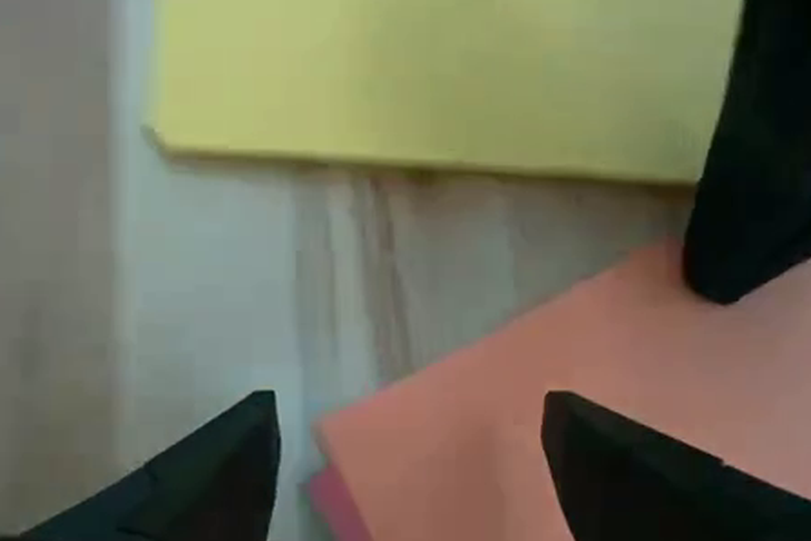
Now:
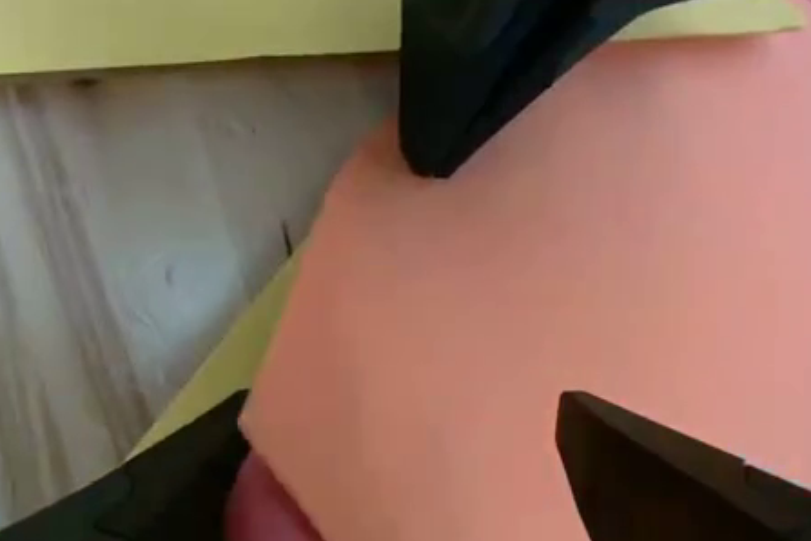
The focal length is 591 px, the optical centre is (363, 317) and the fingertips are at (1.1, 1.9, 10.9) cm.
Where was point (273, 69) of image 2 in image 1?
[571, 188]
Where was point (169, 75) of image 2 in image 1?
[490, 180]
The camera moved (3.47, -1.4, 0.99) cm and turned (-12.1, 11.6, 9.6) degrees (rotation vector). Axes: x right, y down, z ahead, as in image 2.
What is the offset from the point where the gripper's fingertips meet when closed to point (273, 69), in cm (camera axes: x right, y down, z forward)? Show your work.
In image 1: (571, 188)
Lens distortion: small
Corrected for the turn = (571, 188) rotated by (12.1, -11.6, -9.6) degrees = (419, 34)
Shift in x = 419 − 273 = 146 px
Pixels from centre = 419 − 363 = 56 px
Depth = (focal length × move right − pixels from centre × move ahead) / shift = (591 × 3.47 − 56 × 0.99) / 146 = (2050.77 − 55.44) / 146 = 1995.33 / 146 = 13.7 cm
Right of the camera = (x − centre x) × depth / focal length = (273 − 363) × 13.7 / 591 = -2.1 cm
Down from the camera = (y − centre y) × depth / focal length = (69 − 317) × 13.7 / 591 = -5.7 cm
Offset = (right, down, depth) − fingertips = (-2.1, -5.7, 13.7) − (1.1, 1.9, 10.9) = (-3.2, -7.6, 2.8) cm
Is that point where the fingertips would close? no
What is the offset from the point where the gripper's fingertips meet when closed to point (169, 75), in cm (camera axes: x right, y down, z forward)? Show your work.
In image 1: (490, 180)
Lens distortion: small
Corrected for the turn = (490, 180) rotated by (12.1, -11.6, -9.6) degrees = (337, 33)
Shift in x = 337 − 169 = 168 px
Pixels from centre = 337 − 363 = -26 px
Depth = (focal length × move right − pixels from centre × move ahead) / shift = (591 × 3.47 − (-26) × 0.99) / 168 = (2050.77 − (-25.74)) / 168 = 2076.51 / 168 = 12.4 cm
Right of the camera = (x − centre x) × depth / focal length = (169 − 363) × 12.4 / 591 = -4.1 cm
Down from the camera = (y − centre y) × depth / focal length = (75 − 317) × 12.4 / 591 = -5.1 cm
Offset = (right, down, depth) − fingertips = (-4.1, -5.1, 12.4) − (1.1, 1.9, 10.9) = (-5.2, -7.0, 1.5) cm
Is that point where the fingertips would close? no
